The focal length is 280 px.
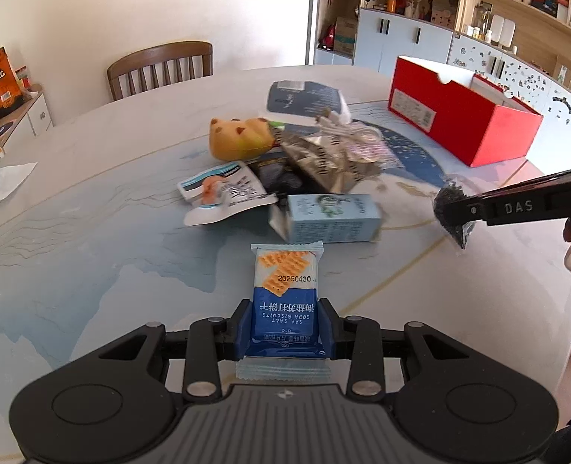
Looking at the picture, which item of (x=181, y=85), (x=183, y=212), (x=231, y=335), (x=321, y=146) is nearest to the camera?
(x=231, y=335)

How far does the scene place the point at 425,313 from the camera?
19.7 cm

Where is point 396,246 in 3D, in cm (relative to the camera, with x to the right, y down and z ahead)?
(10.3, 1.3, 24.6)

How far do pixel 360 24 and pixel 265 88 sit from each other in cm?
215.4

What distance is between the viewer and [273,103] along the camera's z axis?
0.330 m

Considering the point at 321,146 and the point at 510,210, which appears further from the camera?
the point at 321,146

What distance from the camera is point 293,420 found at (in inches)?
1.94

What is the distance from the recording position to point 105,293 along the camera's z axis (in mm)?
195

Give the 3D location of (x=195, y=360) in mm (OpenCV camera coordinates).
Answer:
(-26, 37, 72)

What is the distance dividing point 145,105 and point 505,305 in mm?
641

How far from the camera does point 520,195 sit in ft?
0.503

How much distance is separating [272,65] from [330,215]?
142.0 cm

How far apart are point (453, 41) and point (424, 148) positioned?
189.0 centimetres

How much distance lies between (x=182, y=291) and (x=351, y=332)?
5.75 inches

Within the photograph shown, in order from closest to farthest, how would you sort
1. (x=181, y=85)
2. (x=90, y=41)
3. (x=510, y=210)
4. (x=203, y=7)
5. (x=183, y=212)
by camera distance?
(x=510, y=210) → (x=183, y=212) → (x=181, y=85) → (x=90, y=41) → (x=203, y=7)

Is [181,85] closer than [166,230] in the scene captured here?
No

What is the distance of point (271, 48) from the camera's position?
1.248 meters

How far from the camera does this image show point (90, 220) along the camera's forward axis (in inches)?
9.90

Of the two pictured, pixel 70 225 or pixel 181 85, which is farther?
pixel 181 85

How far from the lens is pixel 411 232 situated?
0.259m

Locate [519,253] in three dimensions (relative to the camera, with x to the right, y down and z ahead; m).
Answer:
(0.276, 0.022, 0.246)

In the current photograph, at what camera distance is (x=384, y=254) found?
238 millimetres

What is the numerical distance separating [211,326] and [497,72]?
221.1 cm
